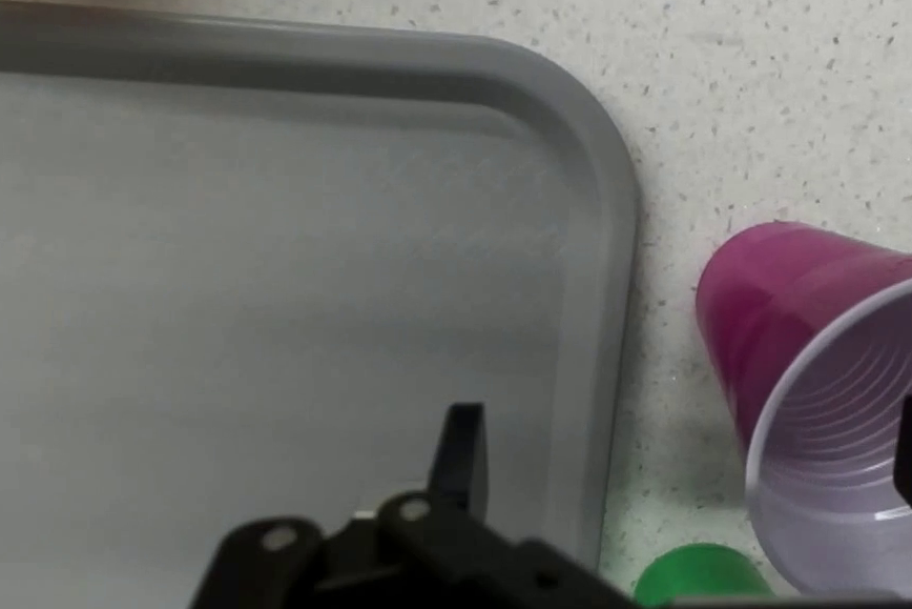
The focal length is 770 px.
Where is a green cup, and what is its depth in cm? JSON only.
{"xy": [702, 569], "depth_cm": 30.9}
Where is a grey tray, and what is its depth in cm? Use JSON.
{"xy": [249, 238], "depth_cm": 25.8}
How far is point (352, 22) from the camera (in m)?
0.24
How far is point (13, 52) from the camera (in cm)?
22.6
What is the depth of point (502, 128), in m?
0.25
